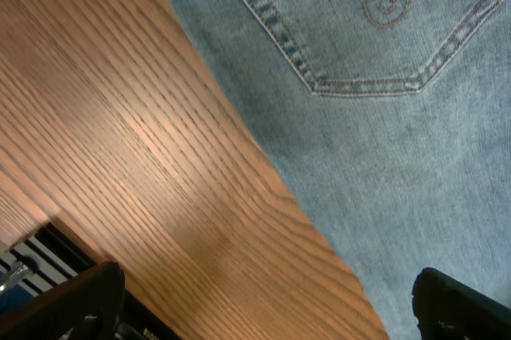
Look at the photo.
Suppose the image were accidentally flipped top-to-bottom. On which side of centre would the jeans located at 398,95 then be, right or left?

right

From the wrist camera's view, which side of the back pocket located at 367,47 faces away from the gripper: right or left?

right

Suppose a hand presses on the camera-view left side of the back pocket located at 367,47 and shoves it sideways; will the back pocket located at 367,47 go toward the gripper or away from the gripper?

away from the gripper

